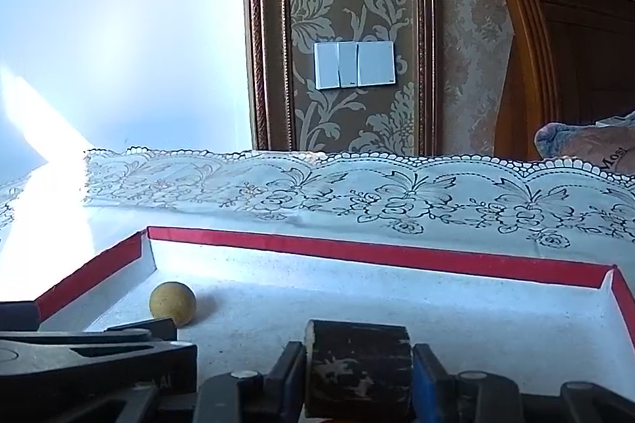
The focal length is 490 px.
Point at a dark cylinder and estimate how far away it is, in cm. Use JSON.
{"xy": [359, 371], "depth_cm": 13.0}
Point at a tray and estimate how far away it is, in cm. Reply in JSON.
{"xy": [630, 316], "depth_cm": 22.0}
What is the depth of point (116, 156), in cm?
65.7
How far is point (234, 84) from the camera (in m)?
0.84
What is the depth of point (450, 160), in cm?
55.1
